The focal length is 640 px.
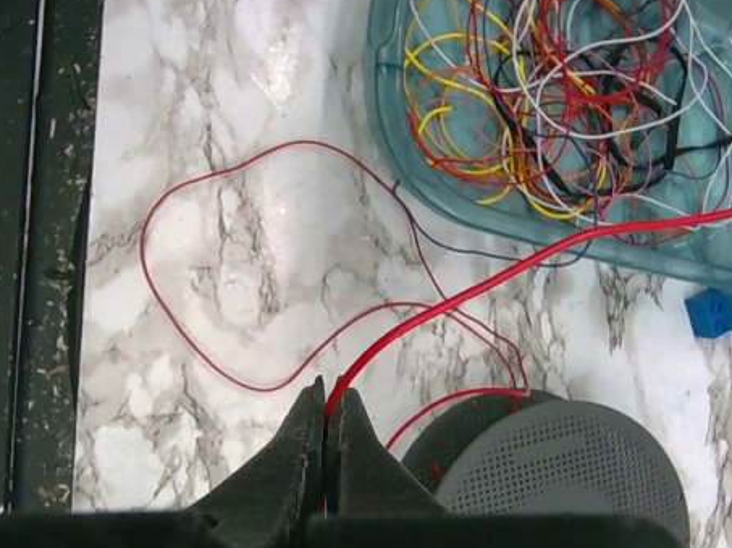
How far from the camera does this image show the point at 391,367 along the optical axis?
433 millimetres

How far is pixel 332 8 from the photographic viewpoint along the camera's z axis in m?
0.432

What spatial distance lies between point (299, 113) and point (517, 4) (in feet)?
0.572

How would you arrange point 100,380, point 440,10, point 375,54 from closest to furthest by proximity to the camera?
point 375,54 < point 100,380 < point 440,10

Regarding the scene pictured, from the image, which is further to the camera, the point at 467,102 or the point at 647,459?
the point at 467,102

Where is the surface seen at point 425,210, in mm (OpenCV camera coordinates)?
(41, -43, 445)

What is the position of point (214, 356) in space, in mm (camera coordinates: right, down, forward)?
(-96, 52, 399)

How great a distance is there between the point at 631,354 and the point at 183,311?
1.105ft

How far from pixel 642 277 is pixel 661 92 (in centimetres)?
14.1

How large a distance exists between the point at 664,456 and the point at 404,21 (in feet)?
1.052

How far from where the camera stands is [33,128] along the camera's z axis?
37.6 cm

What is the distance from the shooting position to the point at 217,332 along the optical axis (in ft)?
1.313

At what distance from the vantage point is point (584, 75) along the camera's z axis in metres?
0.461

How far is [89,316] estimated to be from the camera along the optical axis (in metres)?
0.378

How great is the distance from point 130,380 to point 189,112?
17.1cm

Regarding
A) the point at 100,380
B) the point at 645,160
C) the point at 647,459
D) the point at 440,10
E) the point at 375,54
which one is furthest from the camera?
the point at 645,160

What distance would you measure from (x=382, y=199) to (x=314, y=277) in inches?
2.80

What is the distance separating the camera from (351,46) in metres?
0.435

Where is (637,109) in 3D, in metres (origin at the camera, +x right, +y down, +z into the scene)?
(0.203, -0.123, 0.483)

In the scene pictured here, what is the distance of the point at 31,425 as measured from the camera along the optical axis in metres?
0.367

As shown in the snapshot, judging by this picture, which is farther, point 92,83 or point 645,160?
point 645,160

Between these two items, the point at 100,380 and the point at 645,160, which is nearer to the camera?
the point at 100,380

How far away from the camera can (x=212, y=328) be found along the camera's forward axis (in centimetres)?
39.9
